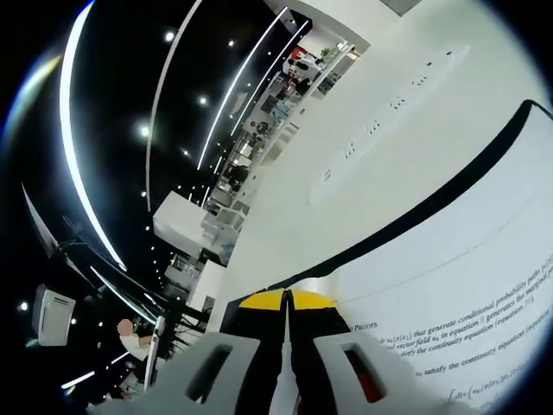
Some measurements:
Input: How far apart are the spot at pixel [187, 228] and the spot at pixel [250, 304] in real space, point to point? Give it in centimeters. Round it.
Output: 447 cm
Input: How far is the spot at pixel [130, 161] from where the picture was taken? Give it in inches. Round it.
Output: 93 in
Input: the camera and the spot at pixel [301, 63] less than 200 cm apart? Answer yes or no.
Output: No
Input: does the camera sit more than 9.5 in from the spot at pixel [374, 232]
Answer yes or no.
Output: No
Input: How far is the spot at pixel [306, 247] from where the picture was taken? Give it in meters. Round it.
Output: 0.18 m
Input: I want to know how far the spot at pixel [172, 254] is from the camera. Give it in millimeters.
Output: 4128 mm
